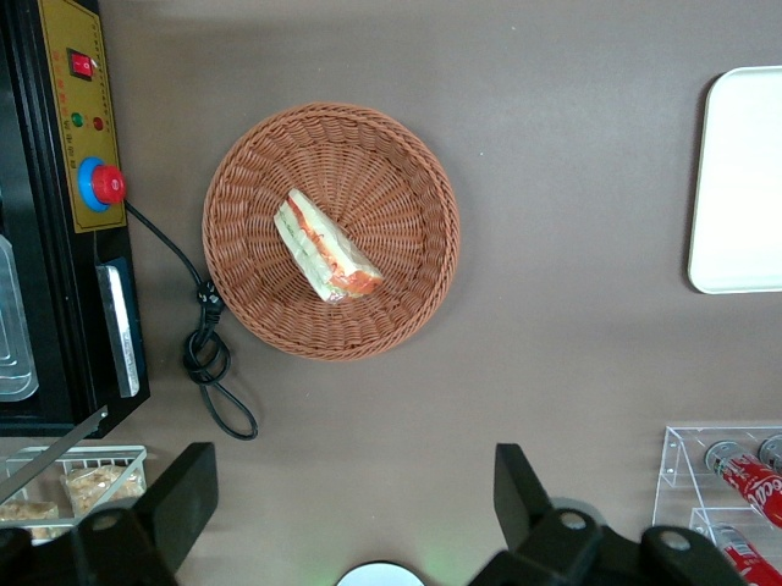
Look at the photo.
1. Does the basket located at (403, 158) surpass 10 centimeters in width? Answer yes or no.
Yes.
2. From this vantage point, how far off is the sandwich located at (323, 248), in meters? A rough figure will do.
0.50 meters.
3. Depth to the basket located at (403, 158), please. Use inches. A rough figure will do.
21 inches.
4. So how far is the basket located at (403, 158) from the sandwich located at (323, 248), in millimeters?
141 millimeters.
